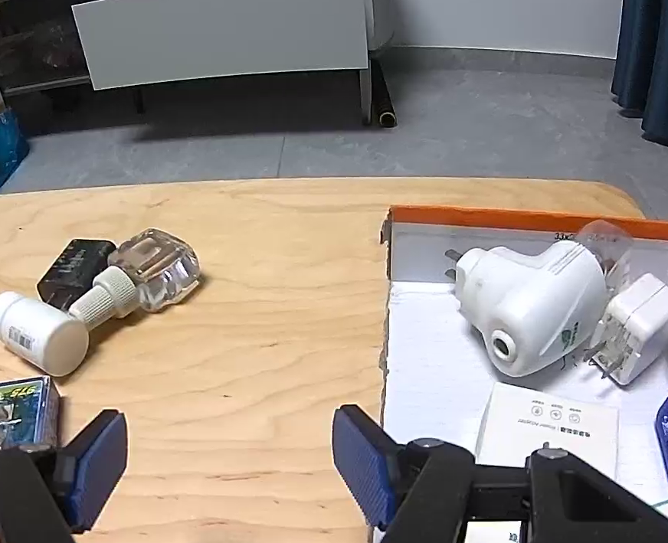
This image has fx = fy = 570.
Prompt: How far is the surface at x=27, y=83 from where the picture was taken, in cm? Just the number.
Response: 127.5

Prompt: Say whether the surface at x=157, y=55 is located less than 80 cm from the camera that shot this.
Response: No

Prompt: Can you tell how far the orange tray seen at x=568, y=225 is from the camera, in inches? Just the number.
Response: 11.4

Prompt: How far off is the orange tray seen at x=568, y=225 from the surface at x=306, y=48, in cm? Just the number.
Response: 101.5

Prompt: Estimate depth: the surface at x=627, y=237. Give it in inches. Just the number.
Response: 11.1

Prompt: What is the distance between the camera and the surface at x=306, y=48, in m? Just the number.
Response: 1.177

